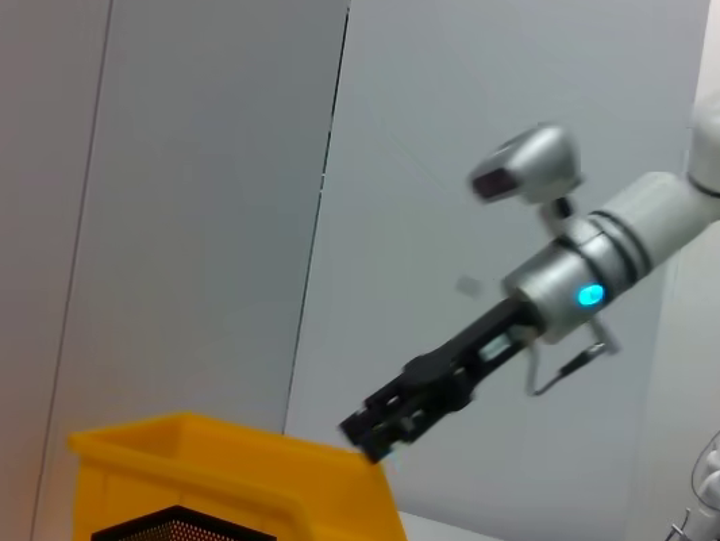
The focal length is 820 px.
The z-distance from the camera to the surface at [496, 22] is 946 mm.
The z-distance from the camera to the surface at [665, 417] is 2538 mm.
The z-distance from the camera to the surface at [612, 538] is 887 mm.
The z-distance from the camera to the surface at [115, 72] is 634 mm.
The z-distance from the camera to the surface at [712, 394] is 2503 mm.
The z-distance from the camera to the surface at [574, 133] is 914 mm.
